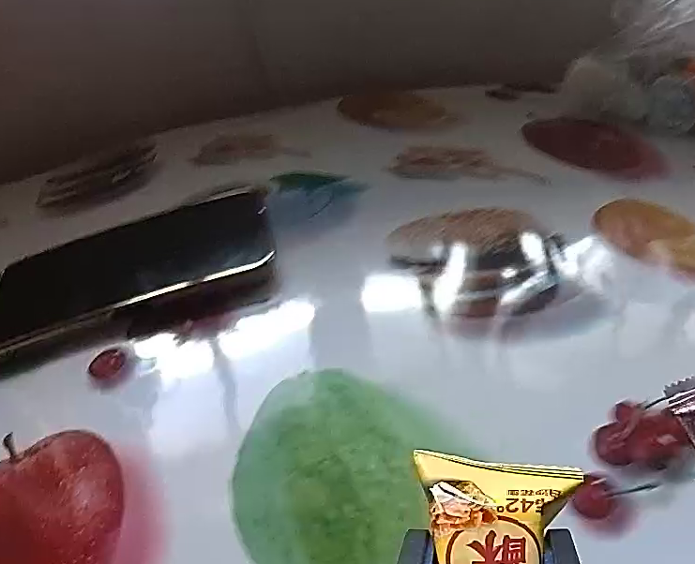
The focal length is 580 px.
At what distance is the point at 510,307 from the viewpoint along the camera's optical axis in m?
0.245

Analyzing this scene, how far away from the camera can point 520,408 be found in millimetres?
203

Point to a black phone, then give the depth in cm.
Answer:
(129, 281), 27.0 cm

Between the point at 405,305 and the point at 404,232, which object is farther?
the point at 404,232

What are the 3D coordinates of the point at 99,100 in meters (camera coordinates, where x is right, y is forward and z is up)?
(-0.199, 0.412, 0.148)

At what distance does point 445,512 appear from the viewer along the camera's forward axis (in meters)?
0.108

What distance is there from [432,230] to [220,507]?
17.2 centimetres

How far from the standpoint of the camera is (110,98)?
41.4 centimetres

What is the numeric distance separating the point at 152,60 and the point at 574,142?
318mm

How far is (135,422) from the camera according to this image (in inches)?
8.48

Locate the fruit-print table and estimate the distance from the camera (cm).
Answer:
(317, 337), 24.0 cm

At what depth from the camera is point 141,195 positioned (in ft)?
1.151

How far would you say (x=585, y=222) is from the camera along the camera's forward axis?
0.292 metres

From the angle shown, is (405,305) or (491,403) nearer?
(491,403)

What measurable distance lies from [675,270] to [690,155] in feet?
0.512

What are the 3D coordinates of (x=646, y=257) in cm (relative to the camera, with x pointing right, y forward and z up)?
(15.1, 26.9, 1.8)

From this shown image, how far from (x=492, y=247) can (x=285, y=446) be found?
0.143m

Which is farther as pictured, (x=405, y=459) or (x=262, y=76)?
(x=262, y=76)

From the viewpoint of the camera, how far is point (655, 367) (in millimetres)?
212
